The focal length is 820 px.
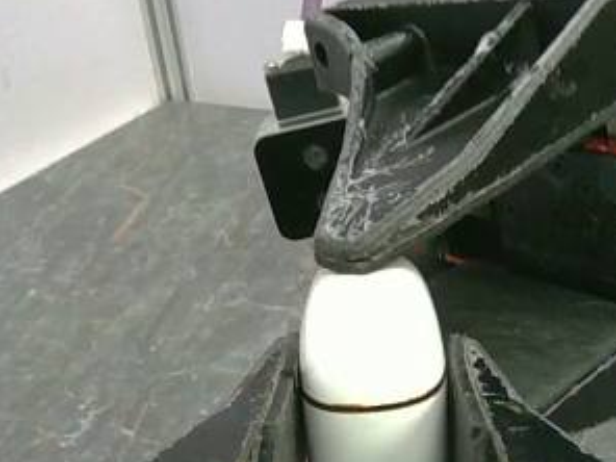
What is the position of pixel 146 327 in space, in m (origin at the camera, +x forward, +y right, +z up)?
(0.555, -0.106, -0.065)

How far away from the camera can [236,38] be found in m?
0.933

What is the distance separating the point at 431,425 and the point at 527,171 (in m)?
0.056

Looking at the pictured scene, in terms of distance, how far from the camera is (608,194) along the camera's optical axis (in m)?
0.184

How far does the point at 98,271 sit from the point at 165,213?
0.095 m

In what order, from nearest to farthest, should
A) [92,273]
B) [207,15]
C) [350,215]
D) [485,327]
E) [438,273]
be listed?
[350,215] → [485,327] → [438,273] → [92,273] → [207,15]

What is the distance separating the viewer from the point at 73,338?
55.5cm

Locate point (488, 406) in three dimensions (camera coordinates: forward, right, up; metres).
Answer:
(0.109, 0.024, -0.024)

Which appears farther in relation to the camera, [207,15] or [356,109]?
[207,15]

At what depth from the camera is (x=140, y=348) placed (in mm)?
536

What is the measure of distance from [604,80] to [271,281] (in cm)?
44.3

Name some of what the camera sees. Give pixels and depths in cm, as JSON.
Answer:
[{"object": "small white charging case", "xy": [377, 452], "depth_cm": 11.8}]

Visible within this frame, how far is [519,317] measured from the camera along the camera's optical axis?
7.72 inches

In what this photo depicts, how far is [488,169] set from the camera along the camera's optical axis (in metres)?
0.145

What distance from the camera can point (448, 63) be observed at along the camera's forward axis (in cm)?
20.2

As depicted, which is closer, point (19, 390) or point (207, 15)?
point (19, 390)

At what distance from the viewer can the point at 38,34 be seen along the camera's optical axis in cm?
83.5

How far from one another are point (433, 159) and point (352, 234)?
1.14 inches
